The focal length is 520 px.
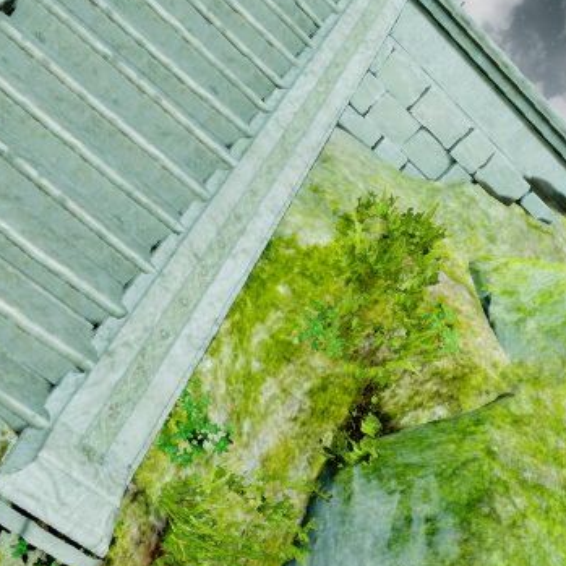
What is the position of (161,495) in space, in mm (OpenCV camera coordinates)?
(-840, 1456, 3425)

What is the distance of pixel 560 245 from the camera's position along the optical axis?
8012mm

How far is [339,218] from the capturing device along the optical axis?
551 cm

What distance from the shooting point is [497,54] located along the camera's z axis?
7.47m

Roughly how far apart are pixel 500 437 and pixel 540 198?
4.73m

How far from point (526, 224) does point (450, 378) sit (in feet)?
12.2

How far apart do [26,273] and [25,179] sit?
0.62 meters

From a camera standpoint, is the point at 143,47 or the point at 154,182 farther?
the point at 143,47

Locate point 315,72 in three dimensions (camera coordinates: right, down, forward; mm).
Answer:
(270, -1952, 4972)

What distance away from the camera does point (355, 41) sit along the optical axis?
5.61 metres

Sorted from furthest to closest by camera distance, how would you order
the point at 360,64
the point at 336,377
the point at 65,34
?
the point at 360,64
the point at 336,377
the point at 65,34

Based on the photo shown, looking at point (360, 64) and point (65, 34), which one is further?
point (360, 64)

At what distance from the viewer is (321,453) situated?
454 cm

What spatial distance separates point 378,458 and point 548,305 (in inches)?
116

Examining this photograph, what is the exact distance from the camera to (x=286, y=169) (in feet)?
14.1

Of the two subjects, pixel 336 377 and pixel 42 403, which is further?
pixel 336 377

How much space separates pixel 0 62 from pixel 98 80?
2.27 ft

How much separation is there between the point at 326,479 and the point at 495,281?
322 centimetres

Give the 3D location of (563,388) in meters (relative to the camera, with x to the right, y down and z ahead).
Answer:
(2.84, 1.10, 5.76)

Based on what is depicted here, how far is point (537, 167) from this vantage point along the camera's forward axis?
8.20 meters

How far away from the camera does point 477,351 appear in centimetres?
542

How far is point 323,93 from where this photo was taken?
5.00 meters

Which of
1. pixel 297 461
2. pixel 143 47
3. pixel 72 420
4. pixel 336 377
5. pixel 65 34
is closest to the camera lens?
pixel 72 420
